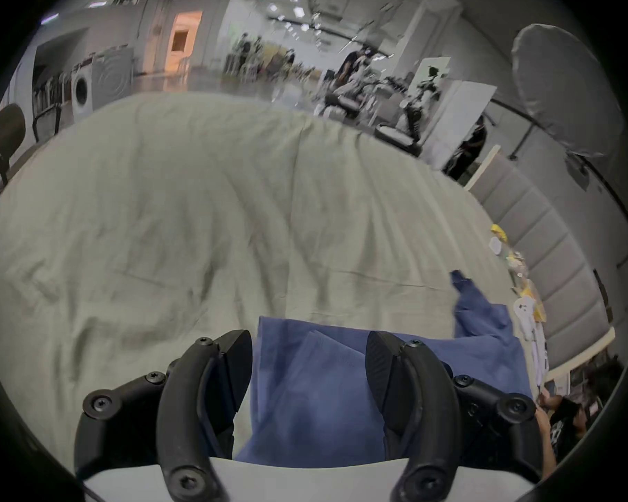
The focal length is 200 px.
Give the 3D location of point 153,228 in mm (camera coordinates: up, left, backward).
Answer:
(24, 177, -169)

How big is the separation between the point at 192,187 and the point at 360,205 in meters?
0.267

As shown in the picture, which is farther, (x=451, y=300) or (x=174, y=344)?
(x=451, y=300)

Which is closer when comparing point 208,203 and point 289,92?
point 208,203

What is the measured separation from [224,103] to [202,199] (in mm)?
533

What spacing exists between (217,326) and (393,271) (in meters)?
0.225

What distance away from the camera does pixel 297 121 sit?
540mm

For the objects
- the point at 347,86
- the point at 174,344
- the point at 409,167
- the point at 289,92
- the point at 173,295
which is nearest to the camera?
the point at 174,344

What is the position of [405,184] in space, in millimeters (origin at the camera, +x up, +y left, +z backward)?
(191, -264, -506)

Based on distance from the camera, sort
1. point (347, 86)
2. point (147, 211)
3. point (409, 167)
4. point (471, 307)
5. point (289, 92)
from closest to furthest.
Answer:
point (147, 211) < point (471, 307) < point (409, 167) < point (347, 86) < point (289, 92)

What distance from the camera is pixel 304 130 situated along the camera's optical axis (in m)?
0.500

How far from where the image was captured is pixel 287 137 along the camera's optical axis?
0.427 metres

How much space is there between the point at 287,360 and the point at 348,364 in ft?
0.184

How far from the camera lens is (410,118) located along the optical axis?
6.878 ft

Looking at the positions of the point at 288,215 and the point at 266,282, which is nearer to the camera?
the point at 266,282

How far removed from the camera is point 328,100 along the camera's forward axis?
2894 millimetres

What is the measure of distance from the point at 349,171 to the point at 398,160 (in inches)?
14.50

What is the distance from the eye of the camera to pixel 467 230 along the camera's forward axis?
1.693ft

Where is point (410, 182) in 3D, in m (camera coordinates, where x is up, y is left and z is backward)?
(0.210, -0.296, -0.535)

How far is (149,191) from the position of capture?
193 mm

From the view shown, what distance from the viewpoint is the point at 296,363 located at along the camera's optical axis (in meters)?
0.153

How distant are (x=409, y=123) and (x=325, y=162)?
107.06 inches

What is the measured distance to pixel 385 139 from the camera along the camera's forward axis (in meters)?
2.271
